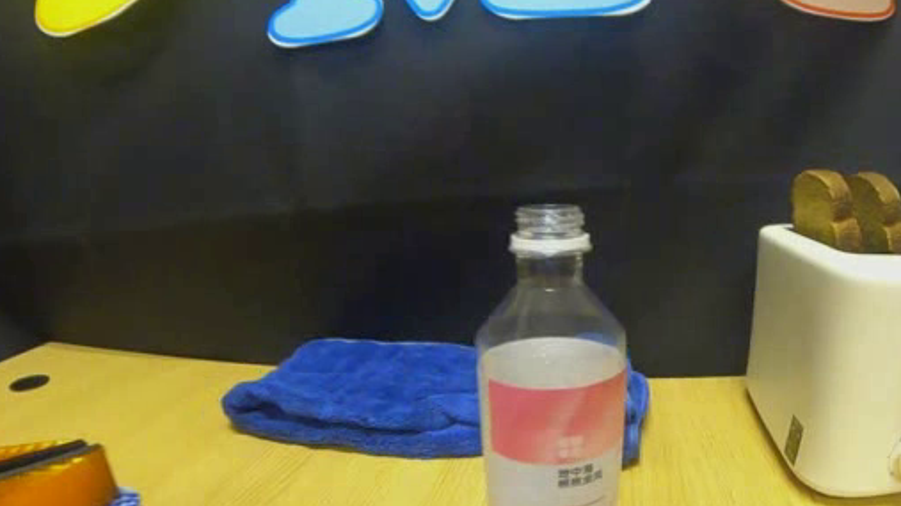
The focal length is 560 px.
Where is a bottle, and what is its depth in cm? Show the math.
Position in the image: (553, 341)
Edges: (481, 406), (625, 400)
Apparent size = √((625 − 481)² + (406 − 400)²) = 144 px
Real size ≈ 5.1 cm
Distance from the camera = focal length × real size ÷ apparent size = 560 × 5.1 ÷ 144 = 19.8 cm
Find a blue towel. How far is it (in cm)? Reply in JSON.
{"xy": [370, 395], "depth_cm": 39.8}
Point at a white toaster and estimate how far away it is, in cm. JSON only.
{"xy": [877, 324], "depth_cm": 24.2}
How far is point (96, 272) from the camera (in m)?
0.534
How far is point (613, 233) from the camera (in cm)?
47.7
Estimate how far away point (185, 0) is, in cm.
43.6
